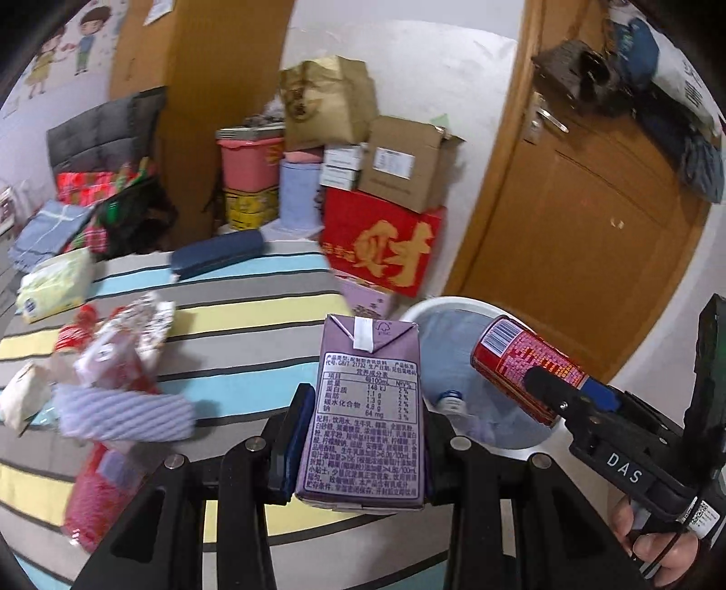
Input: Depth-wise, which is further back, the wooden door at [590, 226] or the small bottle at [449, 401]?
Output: the wooden door
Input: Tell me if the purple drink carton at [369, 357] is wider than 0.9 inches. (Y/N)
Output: Y
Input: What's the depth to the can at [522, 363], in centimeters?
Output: about 16.1 centimeters
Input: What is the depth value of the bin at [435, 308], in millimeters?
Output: about 355 millimeters
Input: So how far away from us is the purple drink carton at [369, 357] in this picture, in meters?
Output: about 0.094 meters
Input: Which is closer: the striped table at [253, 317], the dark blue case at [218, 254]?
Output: the striped table
